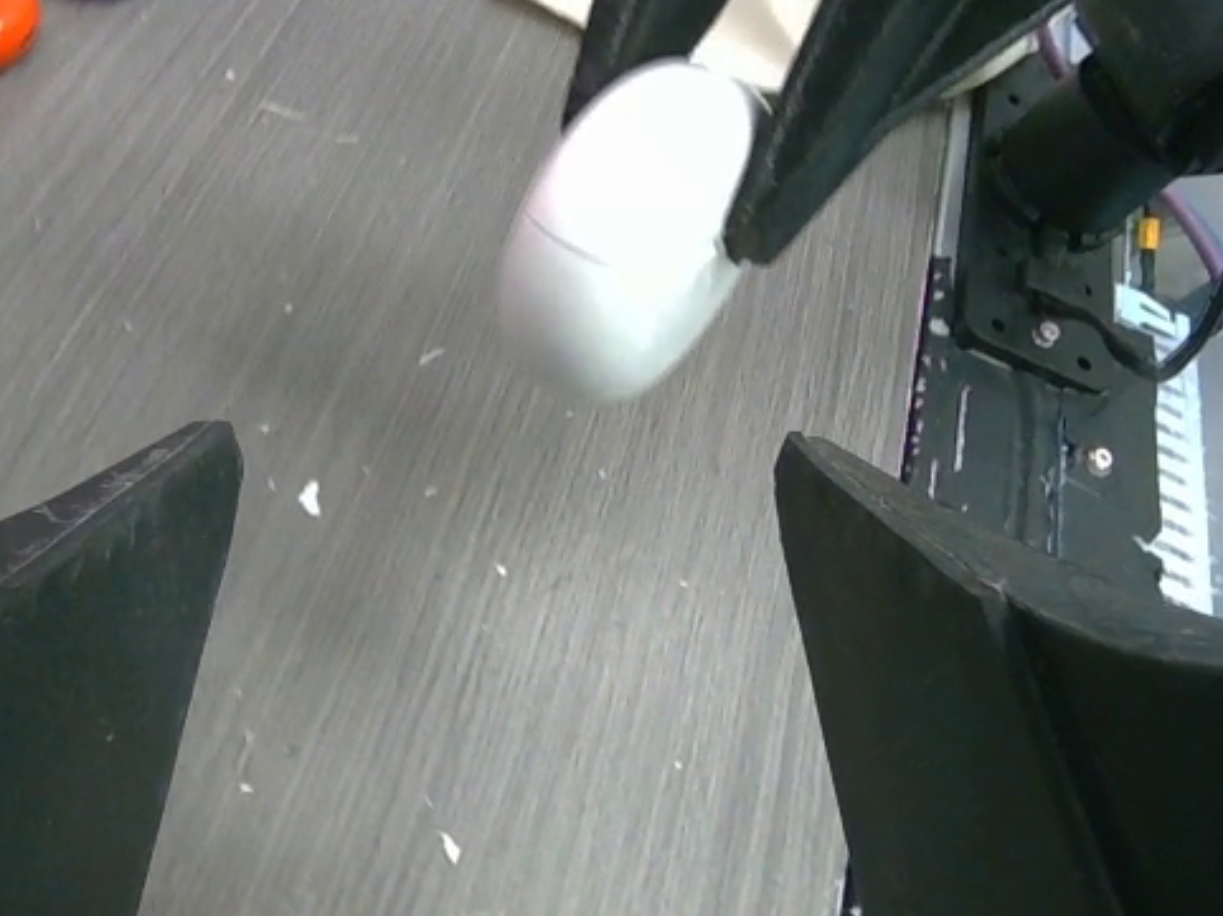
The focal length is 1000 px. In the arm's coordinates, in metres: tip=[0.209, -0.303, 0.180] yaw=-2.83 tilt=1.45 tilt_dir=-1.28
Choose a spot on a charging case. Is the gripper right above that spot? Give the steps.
Charging case: pixel (625, 229)
Spot straight below the gripper: (503, 446)
Gap right in the picture: about 0.004 m
Gap up in the picture: about 0.006 m
Picture right, in the arm's axes = (cos(yaw), sin(yaw)) = (cos(-2.83), sin(-2.83)) = (-0.952, -0.307)
Picture up, in the arm's axes = (-sin(yaw), cos(yaw)) = (0.307, -0.952)
Move = gap right * picture right + gap up * picture up = 0.004 * (-0.952, -0.307) + 0.006 * (0.307, -0.952) = (-0.002, -0.007) m
Goal = tip + move = (0.209, -0.303) + (-0.002, -0.007) = (0.207, -0.310) m
Distance to move = sqrt((-0.002)^2 + (-0.007)^2) = 0.007 m
Lined up (within 0.02 m)? 0.007 < 0.02, so yes
